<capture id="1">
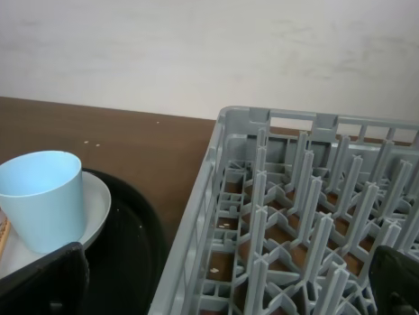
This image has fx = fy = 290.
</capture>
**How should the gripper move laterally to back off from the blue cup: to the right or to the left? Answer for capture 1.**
Right.

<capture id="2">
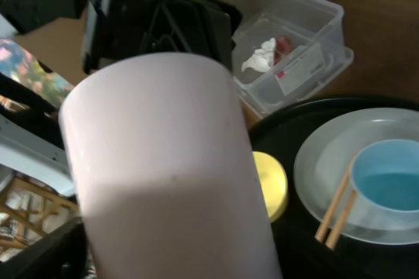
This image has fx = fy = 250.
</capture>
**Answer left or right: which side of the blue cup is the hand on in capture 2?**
Left.

